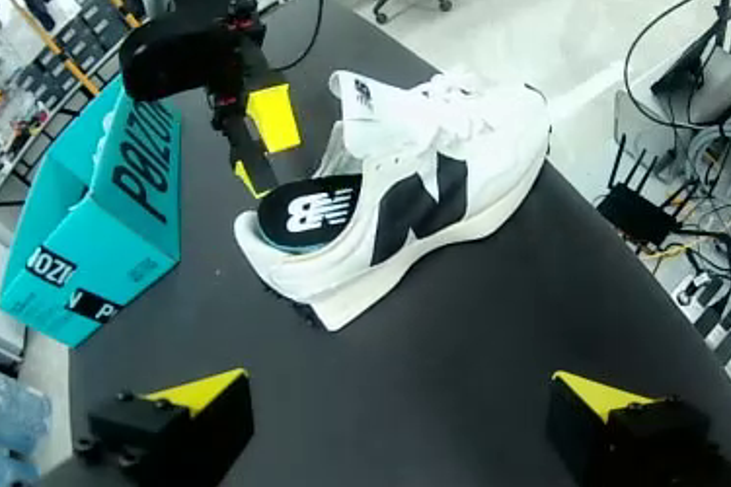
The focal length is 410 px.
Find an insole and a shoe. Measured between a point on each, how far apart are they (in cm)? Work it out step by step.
Insole: pixel (303, 215), depth ~ 30.3 cm
Shoe: pixel (447, 152), depth ~ 31.4 cm
Gap in the image plane ~ 12.0 cm
Depth gap = 31.4 - 30.3 = 1.1 cm
Distance = sqrt(gap in the image plane**2 + depth gap**2) = sqrt(12.0**2 + 1.1**2) = 12.1 cm
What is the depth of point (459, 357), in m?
0.301
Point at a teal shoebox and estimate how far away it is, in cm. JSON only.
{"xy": [96, 240], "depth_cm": 39.6}
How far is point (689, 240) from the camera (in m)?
0.834
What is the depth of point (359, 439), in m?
0.293
